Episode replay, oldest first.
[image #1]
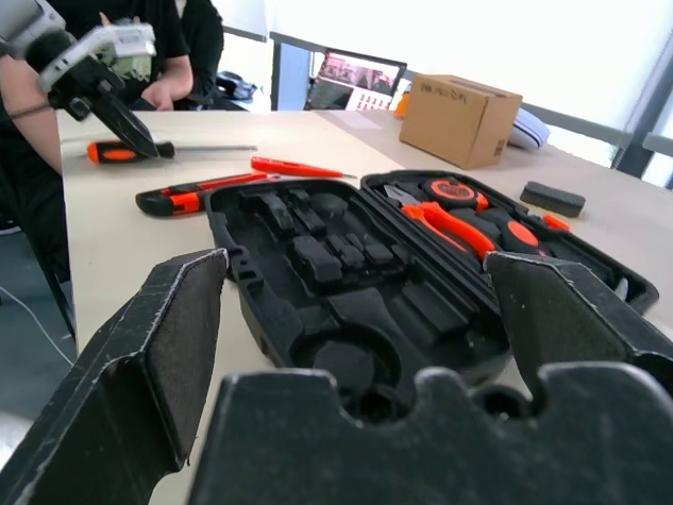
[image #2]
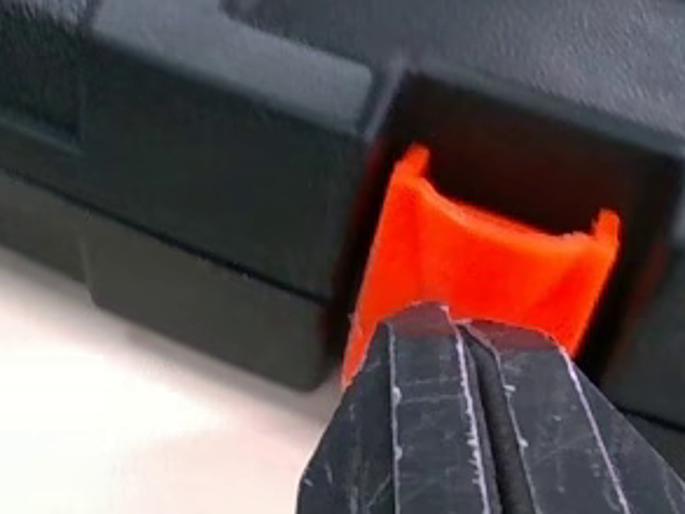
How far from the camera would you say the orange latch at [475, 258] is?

About 115 mm

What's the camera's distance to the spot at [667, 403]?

About 121 mm

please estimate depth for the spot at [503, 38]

About 125 mm

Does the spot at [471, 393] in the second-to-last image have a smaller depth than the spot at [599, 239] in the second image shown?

Yes

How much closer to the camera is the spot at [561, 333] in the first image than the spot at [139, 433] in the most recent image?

76 mm

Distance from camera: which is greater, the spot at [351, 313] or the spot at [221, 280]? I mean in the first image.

The spot at [351, 313]

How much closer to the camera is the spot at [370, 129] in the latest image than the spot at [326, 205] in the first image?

272 mm

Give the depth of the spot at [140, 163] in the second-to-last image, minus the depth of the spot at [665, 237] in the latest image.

365 mm

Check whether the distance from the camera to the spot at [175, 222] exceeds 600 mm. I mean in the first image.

No

